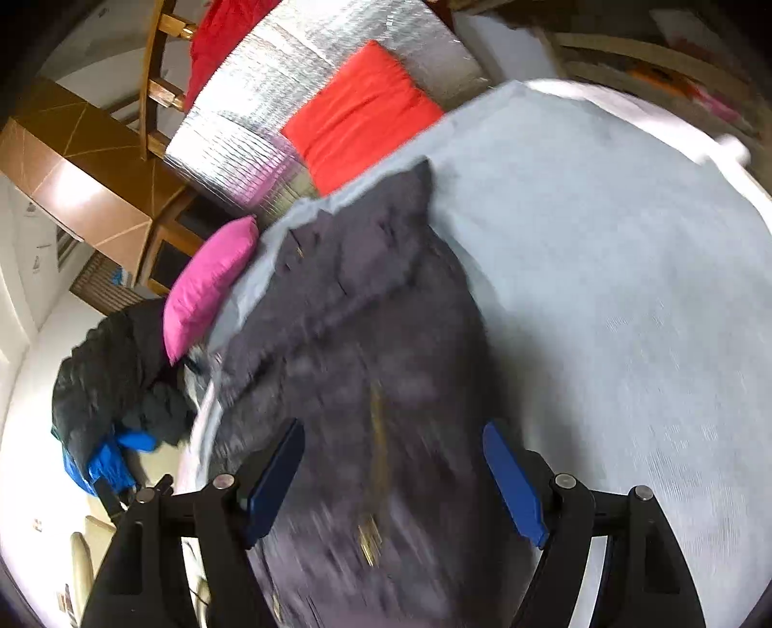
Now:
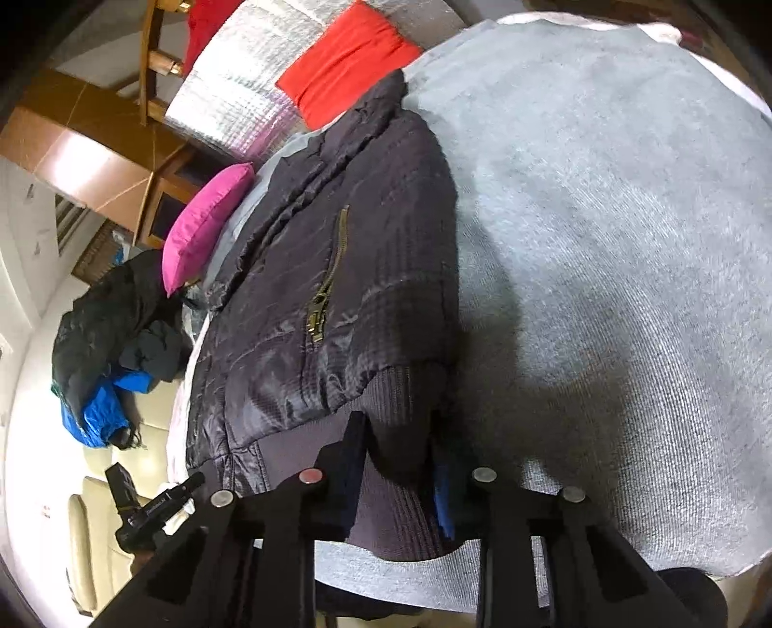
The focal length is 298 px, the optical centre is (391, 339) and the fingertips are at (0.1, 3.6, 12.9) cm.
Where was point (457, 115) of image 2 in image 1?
[498, 268]
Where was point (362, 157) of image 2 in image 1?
[393, 313]
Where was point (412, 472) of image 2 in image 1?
out of view
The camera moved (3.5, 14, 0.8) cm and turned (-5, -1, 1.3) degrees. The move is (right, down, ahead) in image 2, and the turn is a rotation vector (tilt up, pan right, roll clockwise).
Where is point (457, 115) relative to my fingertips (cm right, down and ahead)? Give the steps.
In image 1: (498, 268)
Lens distortion: too large to triangulate
Depth by eye ≈ 20.4 cm
Right of the camera ≈ 5.9 cm
Down from the camera ≈ -20.0 cm
From the fingertips = (right, down, depth) - fingertips = (5.9, -20.0, 20.4) - (0.1, 3.6, 12.9) = (5.8, -23.6, 7.5) cm
Between the fingers? no
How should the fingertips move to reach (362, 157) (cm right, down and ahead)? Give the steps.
In image 1: (393, 313)
Lens distortion: too large to triangulate
Depth by eye ≈ 25.4 cm
Right of the camera ≈ -2.9 cm
Down from the camera ≈ -18.0 cm
From the fingertips = (right, down, depth) - fingertips = (-2.9, -18.0, 25.4) - (0.1, 3.6, 12.9) = (-3.0, -21.6, 12.5) cm
Between the fingers? no
